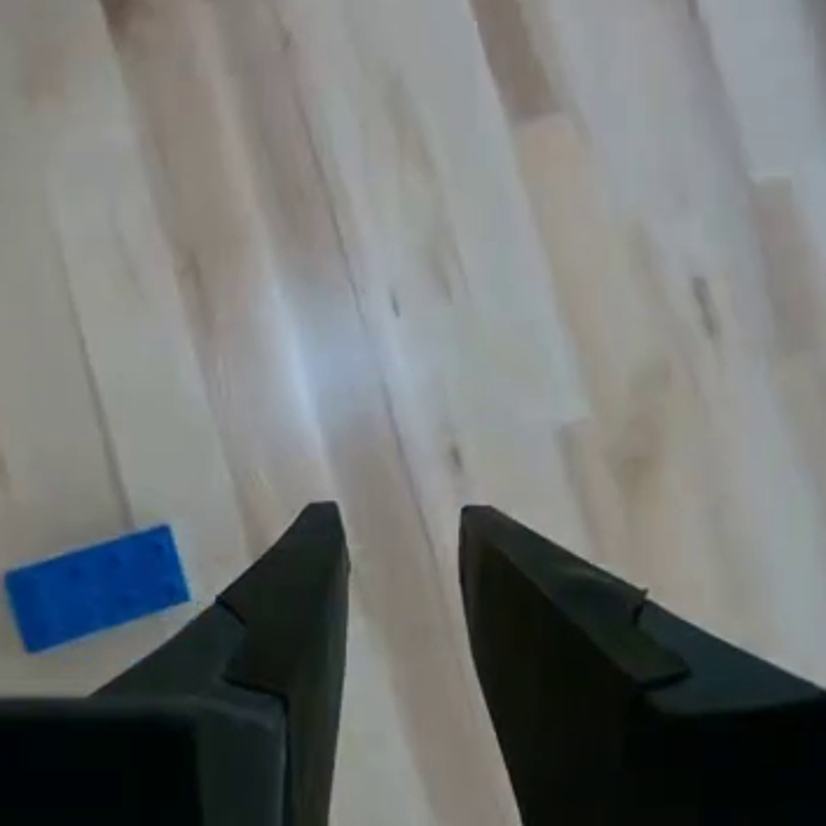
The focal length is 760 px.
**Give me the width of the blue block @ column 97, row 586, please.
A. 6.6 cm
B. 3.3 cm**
B

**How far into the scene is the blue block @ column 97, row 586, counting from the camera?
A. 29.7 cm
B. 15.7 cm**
A

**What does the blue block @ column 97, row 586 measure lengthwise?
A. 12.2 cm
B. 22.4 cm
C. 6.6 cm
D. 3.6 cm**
C

